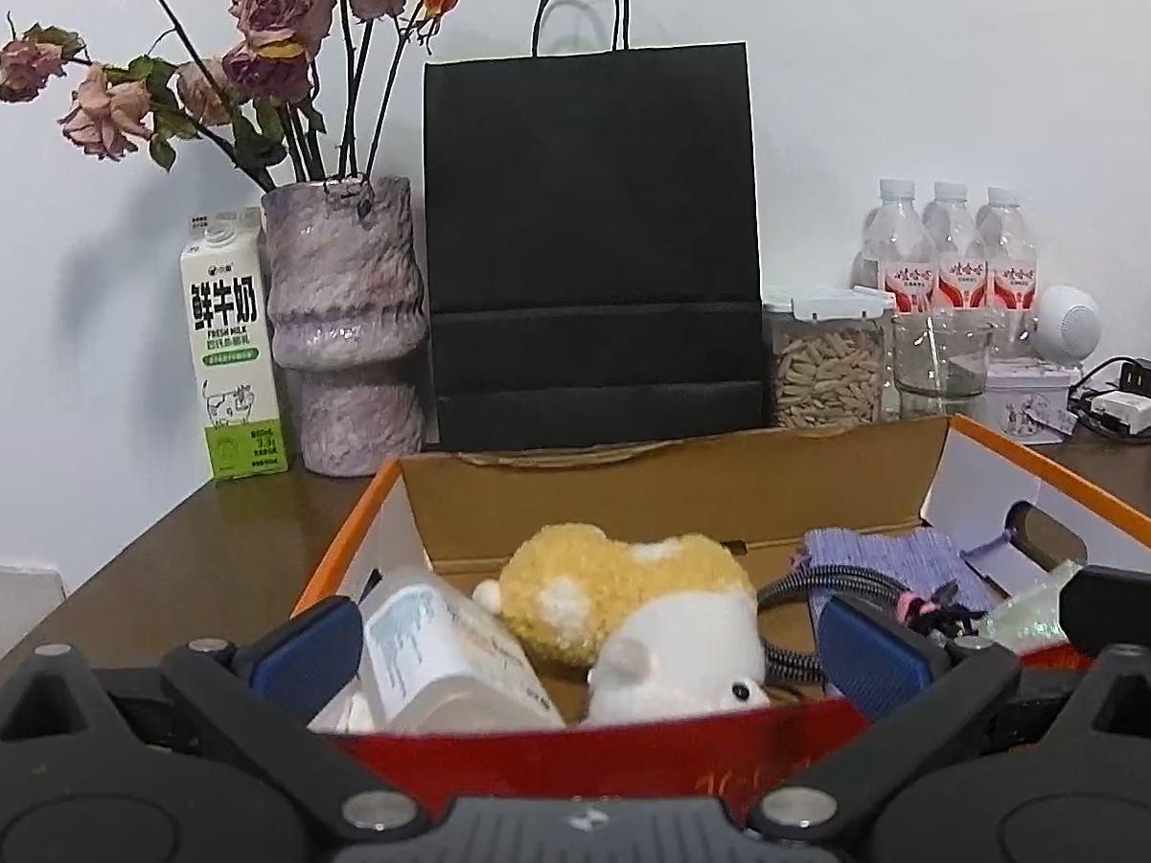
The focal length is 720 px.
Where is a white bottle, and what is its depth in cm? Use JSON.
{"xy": [897, 248], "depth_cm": 60.0}
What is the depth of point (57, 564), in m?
0.73
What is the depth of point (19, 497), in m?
0.70
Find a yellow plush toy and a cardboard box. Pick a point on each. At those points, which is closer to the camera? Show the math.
Yellow plush toy: pixel (573, 585), depth ≈ 27.3 cm
Cardboard box: pixel (753, 490), depth ≈ 39.9 cm
Depths: 27.3 < 39.9
Answer: yellow plush toy
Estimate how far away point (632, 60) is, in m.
0.50
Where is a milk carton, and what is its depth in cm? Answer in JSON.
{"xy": [221, 291], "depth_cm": 54.6}
